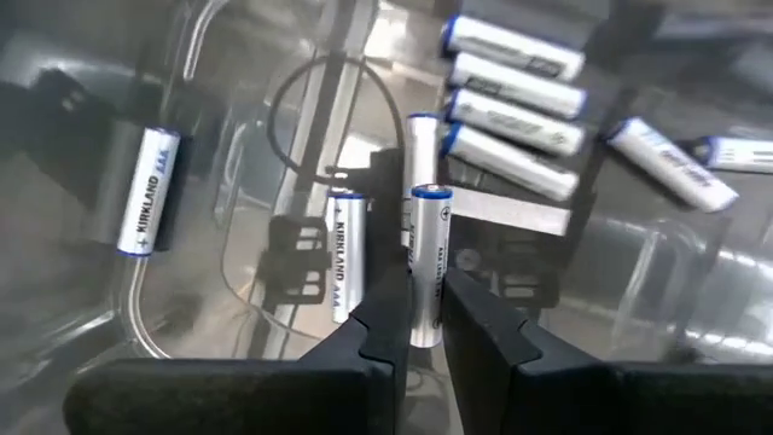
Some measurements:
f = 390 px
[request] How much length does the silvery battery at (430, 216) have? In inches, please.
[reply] It measures roughly 1.7 in.
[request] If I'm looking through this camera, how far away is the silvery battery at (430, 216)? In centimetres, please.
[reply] I'd say 9.6 cm.
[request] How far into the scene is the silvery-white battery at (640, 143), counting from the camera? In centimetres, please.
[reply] I'd estimate 12.2 cm.
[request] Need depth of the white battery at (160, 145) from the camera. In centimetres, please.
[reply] Roughly 12.3 cm from the viewpoint.
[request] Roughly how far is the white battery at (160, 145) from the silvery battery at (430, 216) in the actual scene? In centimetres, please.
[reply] It's about 9.0 cm.
